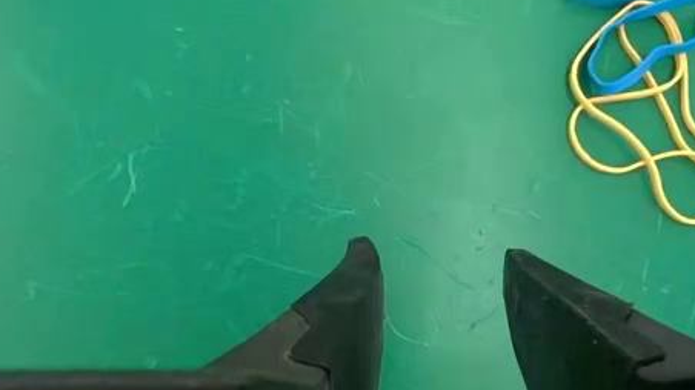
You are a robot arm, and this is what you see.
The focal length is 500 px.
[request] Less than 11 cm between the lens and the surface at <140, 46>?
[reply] No
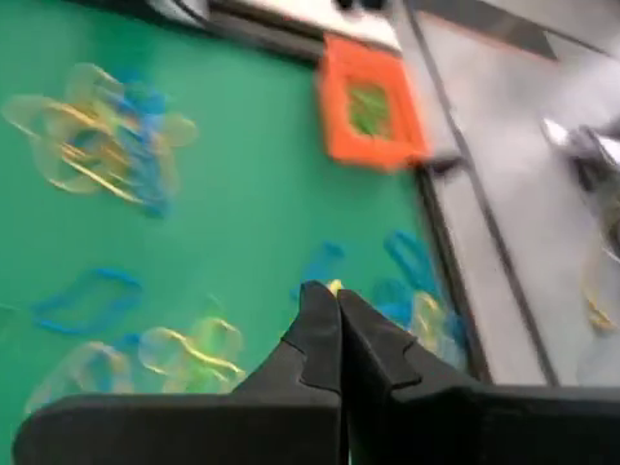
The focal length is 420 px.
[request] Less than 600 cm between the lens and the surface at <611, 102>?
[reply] Yes
